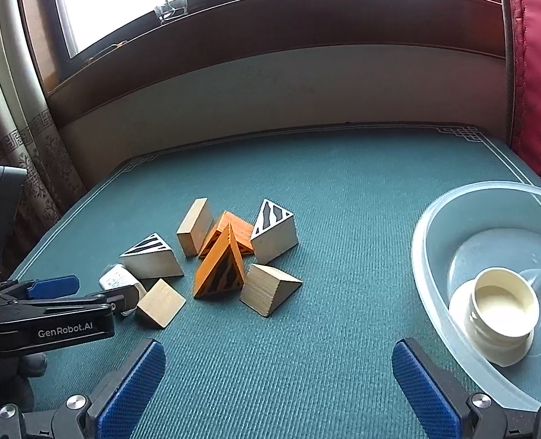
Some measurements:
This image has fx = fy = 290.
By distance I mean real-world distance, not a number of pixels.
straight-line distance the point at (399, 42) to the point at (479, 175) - 10.5 inches
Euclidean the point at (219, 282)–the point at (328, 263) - 3.3 inches
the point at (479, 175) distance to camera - 11.2 inches
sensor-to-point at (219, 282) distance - 8.2 inches
